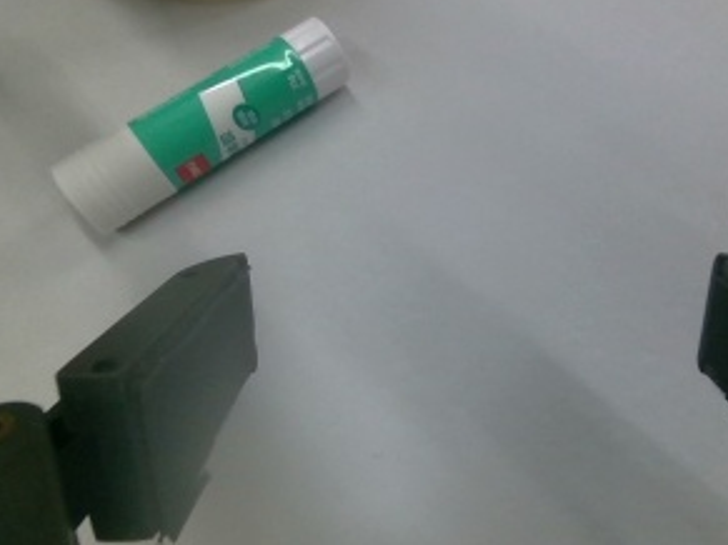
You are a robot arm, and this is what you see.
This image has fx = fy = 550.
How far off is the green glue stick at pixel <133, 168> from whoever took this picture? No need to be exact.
About 0.16 m
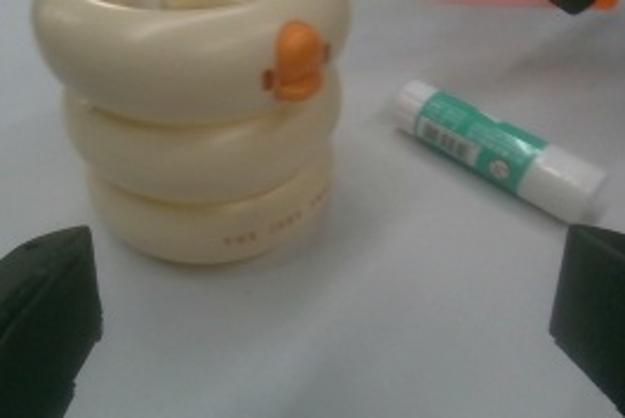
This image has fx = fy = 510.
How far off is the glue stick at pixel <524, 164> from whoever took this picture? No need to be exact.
About 0.21 m
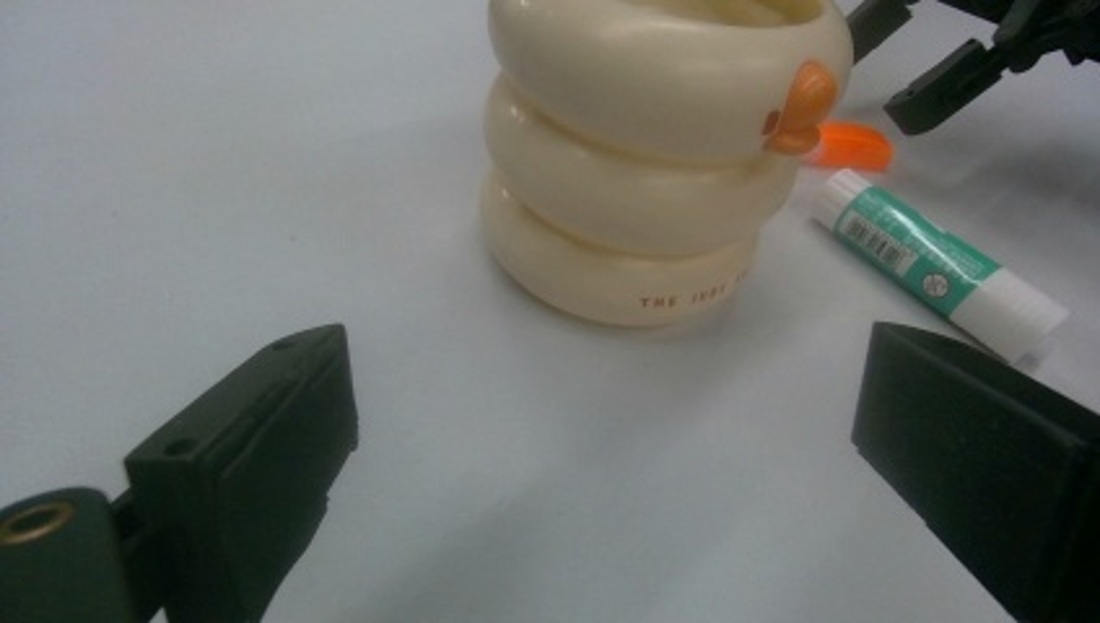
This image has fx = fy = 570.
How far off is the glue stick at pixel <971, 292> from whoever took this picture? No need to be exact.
About 0.21 m
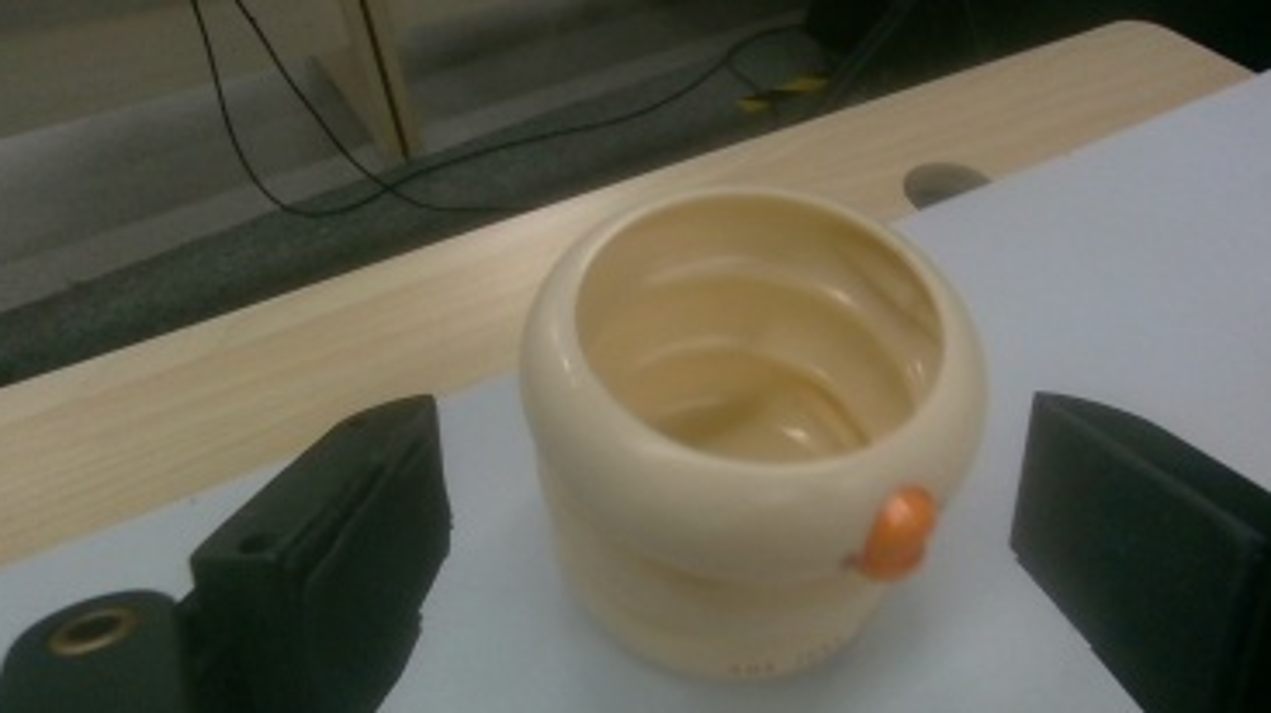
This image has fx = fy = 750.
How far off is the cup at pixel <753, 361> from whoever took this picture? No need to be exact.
About 0.21 m
